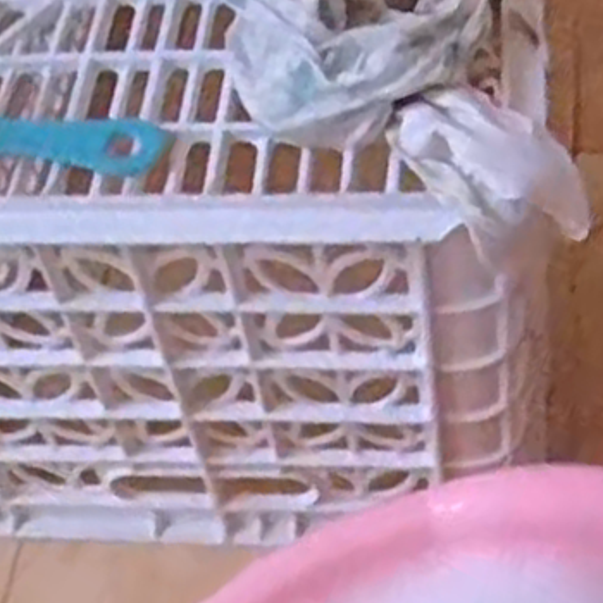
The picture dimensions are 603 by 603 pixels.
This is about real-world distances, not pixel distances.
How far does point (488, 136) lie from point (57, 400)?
0.860 ft

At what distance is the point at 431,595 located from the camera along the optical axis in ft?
1.642

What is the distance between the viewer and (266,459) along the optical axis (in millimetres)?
625

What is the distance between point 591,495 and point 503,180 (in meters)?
0.139

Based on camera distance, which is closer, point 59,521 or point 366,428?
point 366,428

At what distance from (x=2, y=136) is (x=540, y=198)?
22.8 cm

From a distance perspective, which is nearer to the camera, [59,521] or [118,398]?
[118,398]

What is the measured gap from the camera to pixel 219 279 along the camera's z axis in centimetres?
51.9

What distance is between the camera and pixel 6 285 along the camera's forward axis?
21.16 inches

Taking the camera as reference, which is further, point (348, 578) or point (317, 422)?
point (317, 422)

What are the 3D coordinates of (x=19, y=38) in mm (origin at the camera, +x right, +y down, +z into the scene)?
(-135, -126, 591)

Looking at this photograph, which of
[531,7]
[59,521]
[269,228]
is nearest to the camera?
[269,228]

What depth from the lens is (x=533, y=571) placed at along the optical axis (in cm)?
50.2

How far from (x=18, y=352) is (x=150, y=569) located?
0.164 metres

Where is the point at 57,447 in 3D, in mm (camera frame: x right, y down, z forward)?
(-125, 74, 644)

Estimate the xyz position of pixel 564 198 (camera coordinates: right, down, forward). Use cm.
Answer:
(9.9, -3.9, 45.9)

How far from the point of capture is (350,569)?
501 millimetres

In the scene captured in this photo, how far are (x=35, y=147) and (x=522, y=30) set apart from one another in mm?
217

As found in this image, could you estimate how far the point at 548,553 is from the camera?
0.502 meters

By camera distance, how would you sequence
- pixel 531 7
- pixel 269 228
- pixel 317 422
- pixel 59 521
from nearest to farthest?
pixel 269 228
pixel 531 7
pixel 317 422
pixel 59 521

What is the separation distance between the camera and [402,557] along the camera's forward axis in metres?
0.504

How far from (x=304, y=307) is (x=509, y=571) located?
0.137 meters

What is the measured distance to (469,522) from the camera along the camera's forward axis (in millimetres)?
506
